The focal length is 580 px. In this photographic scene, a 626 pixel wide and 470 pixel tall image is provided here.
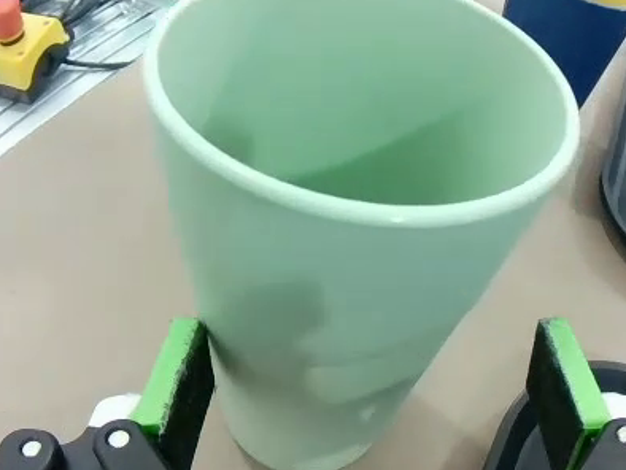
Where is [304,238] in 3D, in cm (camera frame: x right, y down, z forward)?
(-0.1, 0.1, 8.5)

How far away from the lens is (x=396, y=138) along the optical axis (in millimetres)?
162

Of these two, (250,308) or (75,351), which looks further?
(75,351)

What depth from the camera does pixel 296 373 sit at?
0.413 ft

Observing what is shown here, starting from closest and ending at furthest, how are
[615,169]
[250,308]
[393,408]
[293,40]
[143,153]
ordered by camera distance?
[250,308] → [293,40] → [393,408] → [143,153] → [615,169]

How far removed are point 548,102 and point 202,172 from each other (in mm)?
76

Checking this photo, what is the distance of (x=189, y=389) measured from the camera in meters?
0.123

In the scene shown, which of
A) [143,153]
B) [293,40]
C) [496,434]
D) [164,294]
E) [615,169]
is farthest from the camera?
[615,169]

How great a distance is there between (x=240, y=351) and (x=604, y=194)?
0.261 meters

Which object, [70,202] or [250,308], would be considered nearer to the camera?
[250,308]

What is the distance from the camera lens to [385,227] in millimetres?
80

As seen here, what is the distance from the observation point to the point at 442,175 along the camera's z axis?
0.155 meters

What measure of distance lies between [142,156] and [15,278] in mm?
101

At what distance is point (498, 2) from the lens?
496mm

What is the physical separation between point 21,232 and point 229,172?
0.755ft

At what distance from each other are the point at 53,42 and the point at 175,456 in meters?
0.542

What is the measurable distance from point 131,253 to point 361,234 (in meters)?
0.209

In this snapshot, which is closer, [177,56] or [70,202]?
[177,56]

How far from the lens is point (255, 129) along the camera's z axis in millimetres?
156

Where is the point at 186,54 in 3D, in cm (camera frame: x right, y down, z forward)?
(-2.8, -3.8, 11.7)

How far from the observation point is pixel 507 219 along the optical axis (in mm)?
87

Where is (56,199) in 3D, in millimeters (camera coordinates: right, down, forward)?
(-136, -17, 283)

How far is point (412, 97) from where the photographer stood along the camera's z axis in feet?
0.500
